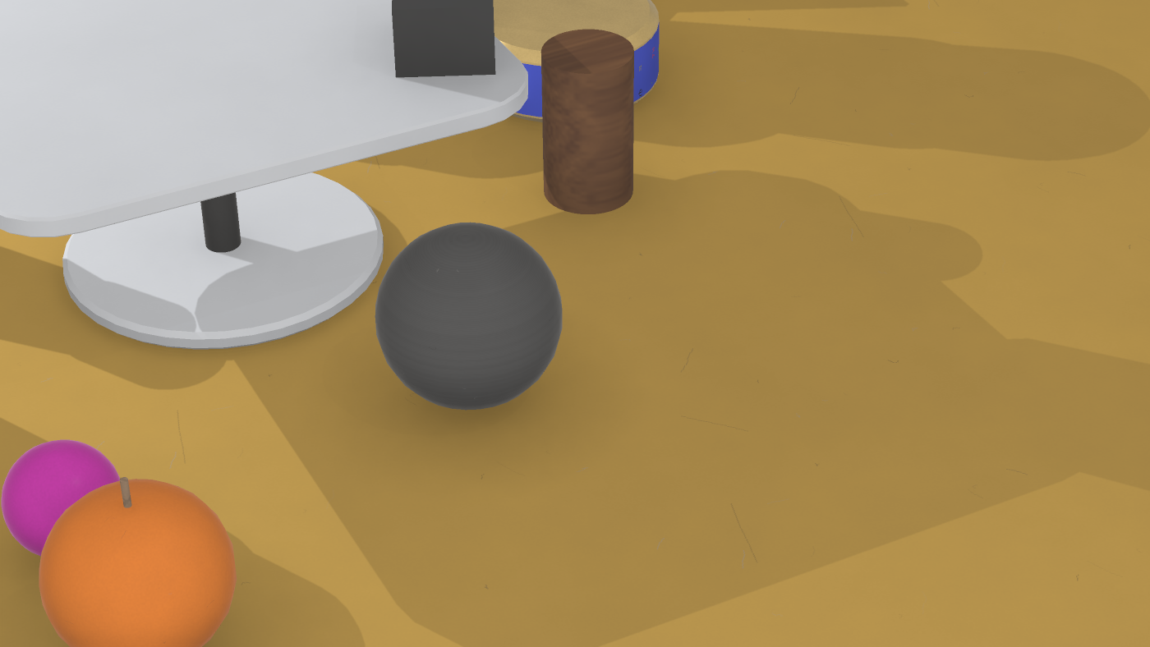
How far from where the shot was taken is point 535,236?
3.109ft

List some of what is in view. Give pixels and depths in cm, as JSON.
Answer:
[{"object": "ball", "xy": [468, 316], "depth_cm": 81.0}]

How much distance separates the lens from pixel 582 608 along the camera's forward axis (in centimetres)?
76.6

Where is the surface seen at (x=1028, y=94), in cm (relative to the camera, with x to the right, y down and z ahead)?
(19.9, -10.1, 103.8)

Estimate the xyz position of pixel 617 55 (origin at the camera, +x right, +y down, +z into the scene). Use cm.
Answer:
(1.7, -10.6, 93.5)

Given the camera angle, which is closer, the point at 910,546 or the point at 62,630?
the point at 62,630

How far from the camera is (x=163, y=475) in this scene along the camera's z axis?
0.824 meters

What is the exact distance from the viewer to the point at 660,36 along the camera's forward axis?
108.5cm

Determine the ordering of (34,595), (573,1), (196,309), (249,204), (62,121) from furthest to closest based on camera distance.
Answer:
1. (573,1)
2. (249,204)
3. (196,309)
4. (62,121)
5. (34,595)

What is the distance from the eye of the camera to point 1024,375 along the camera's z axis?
86.8cm

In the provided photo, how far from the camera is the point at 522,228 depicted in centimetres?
95.2

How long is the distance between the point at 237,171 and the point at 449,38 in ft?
0.320

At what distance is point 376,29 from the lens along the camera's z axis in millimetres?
893

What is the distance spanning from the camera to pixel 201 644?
73.3cm

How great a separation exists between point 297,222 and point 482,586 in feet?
0.740

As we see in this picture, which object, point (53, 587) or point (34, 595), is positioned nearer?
point (53, 587)

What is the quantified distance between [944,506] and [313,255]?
0.891 feet

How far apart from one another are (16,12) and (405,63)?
0.533ft
